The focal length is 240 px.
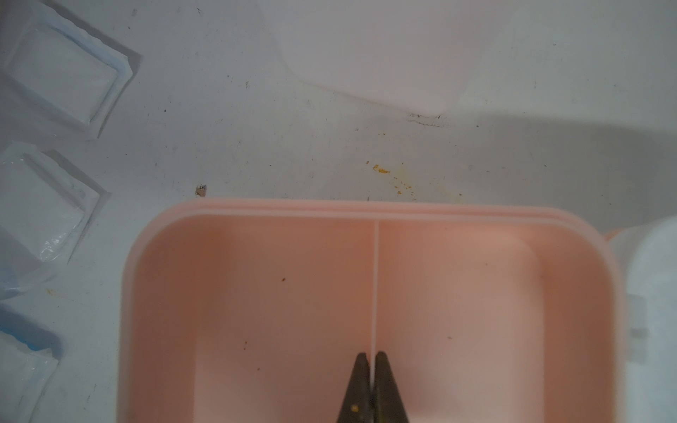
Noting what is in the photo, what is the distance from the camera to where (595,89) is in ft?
0.70

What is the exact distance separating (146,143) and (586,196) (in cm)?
38.9

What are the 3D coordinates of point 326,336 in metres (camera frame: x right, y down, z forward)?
(-0.013, 0.047, 0.107)

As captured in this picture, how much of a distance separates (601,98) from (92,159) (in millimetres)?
454

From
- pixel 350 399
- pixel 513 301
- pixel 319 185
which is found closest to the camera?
pixel 350 399

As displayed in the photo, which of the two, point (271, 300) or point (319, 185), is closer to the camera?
point (271, 300)

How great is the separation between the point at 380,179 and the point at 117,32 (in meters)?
0.27

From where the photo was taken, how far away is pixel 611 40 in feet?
0.71

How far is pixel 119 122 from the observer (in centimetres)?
21.0

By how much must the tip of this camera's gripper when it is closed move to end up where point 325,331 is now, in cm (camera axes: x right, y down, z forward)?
(-1.4, -0.5, 1.2)

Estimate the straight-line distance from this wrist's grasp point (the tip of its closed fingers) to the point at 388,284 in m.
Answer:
0.03

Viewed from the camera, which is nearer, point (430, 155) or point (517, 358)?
point (517, 358)

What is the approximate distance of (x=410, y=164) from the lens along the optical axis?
0.677ft

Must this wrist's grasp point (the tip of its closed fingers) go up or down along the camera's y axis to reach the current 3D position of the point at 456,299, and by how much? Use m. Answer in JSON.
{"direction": "up", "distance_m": 0.020}

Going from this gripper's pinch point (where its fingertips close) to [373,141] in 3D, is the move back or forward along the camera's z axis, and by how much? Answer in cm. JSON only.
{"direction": "forward", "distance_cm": 11.2}

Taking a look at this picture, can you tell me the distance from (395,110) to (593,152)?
178 mm

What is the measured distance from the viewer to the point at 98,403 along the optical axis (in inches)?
7.77

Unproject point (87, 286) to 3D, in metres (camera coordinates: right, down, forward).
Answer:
(-0.230, 0.049, 0.202)

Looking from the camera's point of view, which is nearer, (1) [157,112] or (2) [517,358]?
(2) [517,358]

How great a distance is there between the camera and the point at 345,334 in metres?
0.11

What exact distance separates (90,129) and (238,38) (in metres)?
0.15

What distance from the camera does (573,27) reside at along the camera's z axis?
8.50 inches

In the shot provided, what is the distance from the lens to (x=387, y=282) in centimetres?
10.5

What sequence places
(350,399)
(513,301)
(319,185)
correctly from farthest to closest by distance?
(319,185), (513,301), (350,399)

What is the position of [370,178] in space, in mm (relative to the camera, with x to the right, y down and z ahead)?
(14, -37, 206)

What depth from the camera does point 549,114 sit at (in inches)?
8.27

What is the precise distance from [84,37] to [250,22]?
0.15m
